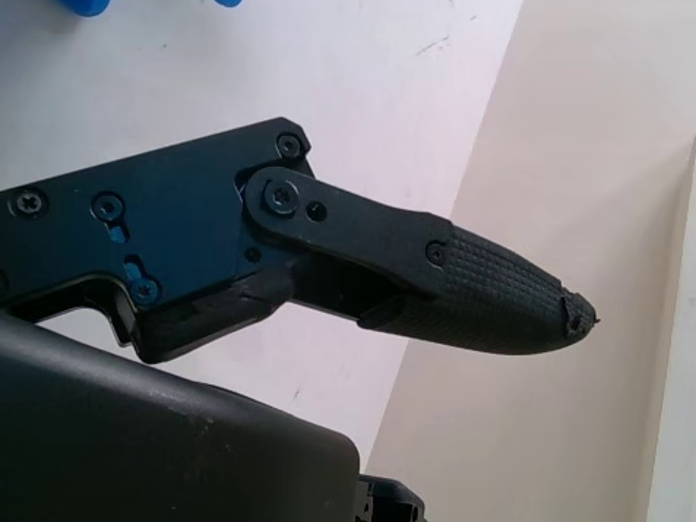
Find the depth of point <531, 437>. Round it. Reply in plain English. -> Approximately 60 cm.
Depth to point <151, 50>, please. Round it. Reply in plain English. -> The depth is 25 cm.
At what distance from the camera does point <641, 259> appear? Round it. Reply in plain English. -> Somewhere near 65 cm.
